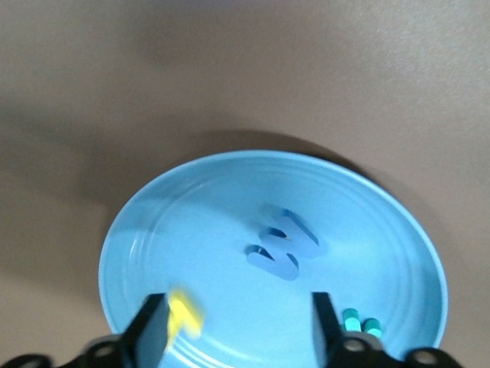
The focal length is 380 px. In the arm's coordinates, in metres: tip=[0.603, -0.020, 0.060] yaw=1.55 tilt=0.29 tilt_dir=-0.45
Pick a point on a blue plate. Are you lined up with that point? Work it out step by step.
Blue plate: pixel (196, 234)
Where the gripper would land: (256, 236)
Error right in the image: about -0.036 m
Error up in the image: about -0.001 m
Image right, in the arm's axes = (cos(yaw), sin(yaw)) = (cos(1.55), sin(1.55)) = (0.021, 1.000)
Image up, in the arm's axes = (-sin(yaw), cos(yaw)) = (-1.000, 0.021)
Move = error right * image right + error up * image up = -0.036 * (0.021, 1.000) + (-0.001) * (-1.000, 0.021) = (0.000, -0.036) m
Target = tip + move = (0.603, -0.020) + (0.000, -0.036) = (0.603, -0.056) m
Length of the move = sqrt(0.000^2 + (-0.036)^2) = 0.036 m
Lined up (within 0.02 m)? 0.036 >= 0.02, so no
